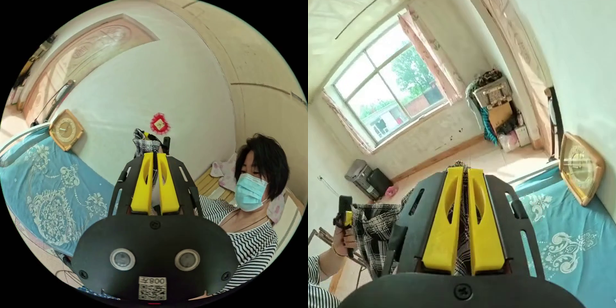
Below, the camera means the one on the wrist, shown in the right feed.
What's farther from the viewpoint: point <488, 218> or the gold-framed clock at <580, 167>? The gold-framed clock at <580, 167>
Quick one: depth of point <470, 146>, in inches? About 139.3 inches
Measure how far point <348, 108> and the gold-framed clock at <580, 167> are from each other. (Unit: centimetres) About 460.3 centimetres
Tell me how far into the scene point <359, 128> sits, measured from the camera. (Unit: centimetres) About 343.6 centimetres
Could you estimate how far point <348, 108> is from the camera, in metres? About 3.295 metres
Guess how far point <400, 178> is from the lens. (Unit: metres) About 4.035 metres
